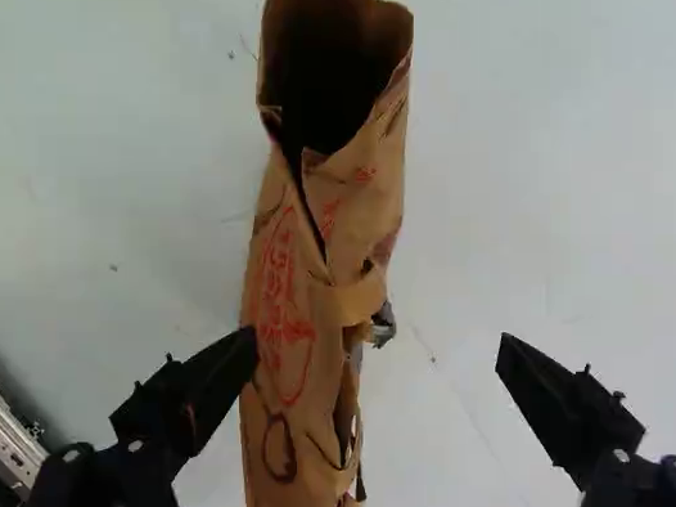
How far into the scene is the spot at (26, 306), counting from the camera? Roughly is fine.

The depth is 48 cm.

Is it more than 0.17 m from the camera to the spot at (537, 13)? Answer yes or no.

Yes.

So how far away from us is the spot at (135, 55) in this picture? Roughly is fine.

Maybe 41 cm.

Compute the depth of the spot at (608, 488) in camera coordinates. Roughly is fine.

Roughly 8 cm.

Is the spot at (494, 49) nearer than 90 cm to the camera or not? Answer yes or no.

Yes.

